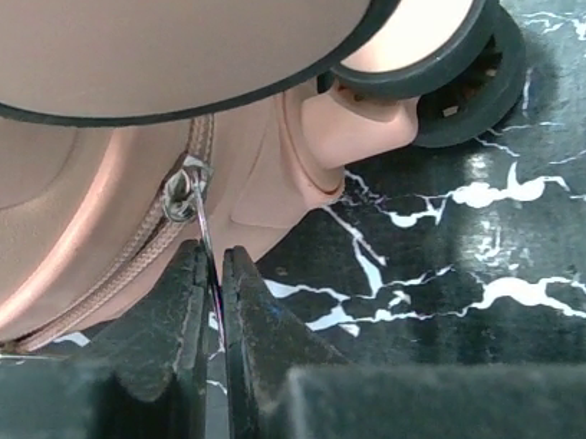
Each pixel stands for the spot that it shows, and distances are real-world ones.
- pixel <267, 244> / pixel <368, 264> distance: 3.8 centimetres
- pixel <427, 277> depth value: 22.5 centimetres
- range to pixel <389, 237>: 23.2 centimetres
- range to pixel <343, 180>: 23.9 centimetres
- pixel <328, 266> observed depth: 24.2 centimetres
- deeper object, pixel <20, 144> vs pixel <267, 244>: Pixel <267, 244>
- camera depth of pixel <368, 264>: 23.5 centimetres
